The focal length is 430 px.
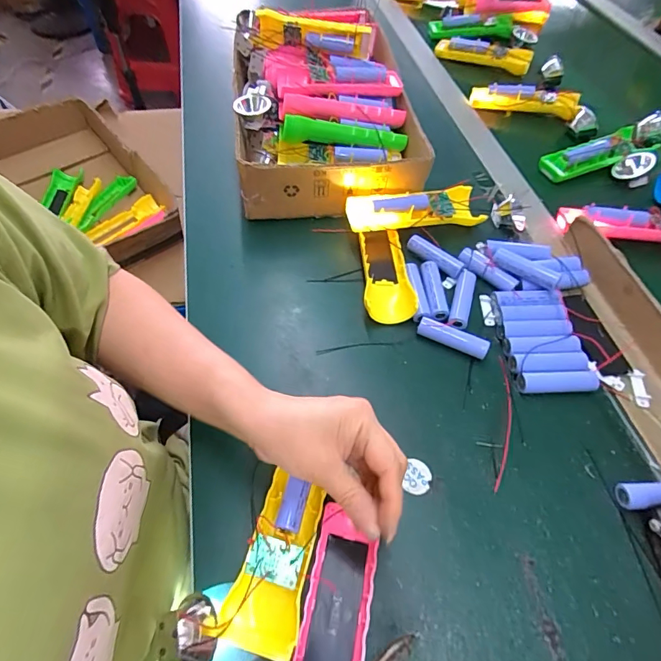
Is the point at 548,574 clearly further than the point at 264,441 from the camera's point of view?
Yes

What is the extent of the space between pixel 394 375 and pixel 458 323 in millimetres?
84

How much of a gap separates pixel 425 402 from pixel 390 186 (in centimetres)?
24.9

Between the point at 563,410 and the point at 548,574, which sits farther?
the point at 563,410

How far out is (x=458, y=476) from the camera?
0.355 m

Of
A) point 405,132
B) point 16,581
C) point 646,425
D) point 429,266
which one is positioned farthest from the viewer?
point 405,132

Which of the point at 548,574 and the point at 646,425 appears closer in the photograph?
the point at 548,574

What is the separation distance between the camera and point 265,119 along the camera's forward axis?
52.7 cm

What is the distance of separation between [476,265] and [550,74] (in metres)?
0.464

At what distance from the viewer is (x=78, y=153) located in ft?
2.781

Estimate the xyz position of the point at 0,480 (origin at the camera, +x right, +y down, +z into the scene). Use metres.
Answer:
(-0.134, 0.060, 0.166)

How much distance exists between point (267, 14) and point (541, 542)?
0.676 m

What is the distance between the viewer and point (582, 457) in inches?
14.48

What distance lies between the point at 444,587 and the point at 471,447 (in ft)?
0.352

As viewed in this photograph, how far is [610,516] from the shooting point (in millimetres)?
345

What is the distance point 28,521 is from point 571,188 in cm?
66.8

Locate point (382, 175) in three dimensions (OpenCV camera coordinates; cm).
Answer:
(5.5, -17.1, 46.8)

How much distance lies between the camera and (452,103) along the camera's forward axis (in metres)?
0.695

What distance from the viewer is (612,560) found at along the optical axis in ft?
1.078

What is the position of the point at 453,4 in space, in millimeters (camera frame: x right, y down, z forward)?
(242, -649, 847)

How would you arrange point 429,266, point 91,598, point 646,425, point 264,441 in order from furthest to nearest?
1. point 429,266
2. point 646,425
3. point 264,441
4. point 91,598

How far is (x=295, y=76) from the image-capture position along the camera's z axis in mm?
523

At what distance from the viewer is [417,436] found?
372mm
